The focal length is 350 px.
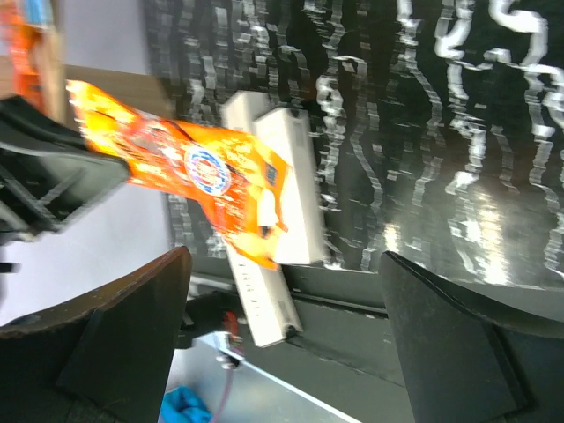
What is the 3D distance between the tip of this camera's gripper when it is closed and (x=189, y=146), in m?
0.08

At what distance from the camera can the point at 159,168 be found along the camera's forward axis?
0.21 m

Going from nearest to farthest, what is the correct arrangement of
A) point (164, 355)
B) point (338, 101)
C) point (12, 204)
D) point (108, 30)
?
point (164, 355), point (12, 204), point (338, 101), point (108, 30)

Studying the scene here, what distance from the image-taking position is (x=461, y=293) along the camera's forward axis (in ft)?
0.31

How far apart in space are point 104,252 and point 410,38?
73.4 cm

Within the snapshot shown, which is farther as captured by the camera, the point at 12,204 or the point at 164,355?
the point at 12,204

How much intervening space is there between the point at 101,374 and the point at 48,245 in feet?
2.49

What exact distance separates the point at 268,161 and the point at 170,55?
2.011 ft

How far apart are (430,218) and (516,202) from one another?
0.210ft

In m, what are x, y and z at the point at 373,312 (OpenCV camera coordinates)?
(0.088, 0.097, 0.344)

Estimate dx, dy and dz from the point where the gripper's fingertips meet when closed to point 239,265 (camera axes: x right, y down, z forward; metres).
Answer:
(-0.061, 0.049, 0.319)

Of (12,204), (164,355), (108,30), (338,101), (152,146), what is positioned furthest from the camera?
(108,30)

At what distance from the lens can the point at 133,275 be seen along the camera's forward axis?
0.366ft

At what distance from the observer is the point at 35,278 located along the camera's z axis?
2.242 feet

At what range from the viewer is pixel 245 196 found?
0.559 feet

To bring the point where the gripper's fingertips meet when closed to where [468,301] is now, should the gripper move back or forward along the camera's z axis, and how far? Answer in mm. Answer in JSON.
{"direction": "back", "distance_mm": 62}

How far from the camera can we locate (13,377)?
56 millimetres

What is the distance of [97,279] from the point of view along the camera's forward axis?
75.1 centimetres

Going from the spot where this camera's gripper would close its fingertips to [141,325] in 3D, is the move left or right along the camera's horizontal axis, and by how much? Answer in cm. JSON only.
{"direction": "left", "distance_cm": 4.1}

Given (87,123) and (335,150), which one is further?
(335,150)

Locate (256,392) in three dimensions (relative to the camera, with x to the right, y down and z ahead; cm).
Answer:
(-4.6, 27.7, 53.5)

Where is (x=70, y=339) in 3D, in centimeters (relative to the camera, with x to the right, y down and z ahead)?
(-4.4, 2.5, 6.9)

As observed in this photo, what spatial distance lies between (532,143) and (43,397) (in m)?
0.27

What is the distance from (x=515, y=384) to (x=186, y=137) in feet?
0.54

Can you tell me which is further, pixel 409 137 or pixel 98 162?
pixel 409 137

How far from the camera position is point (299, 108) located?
0.38 m

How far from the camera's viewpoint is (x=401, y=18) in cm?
28.1
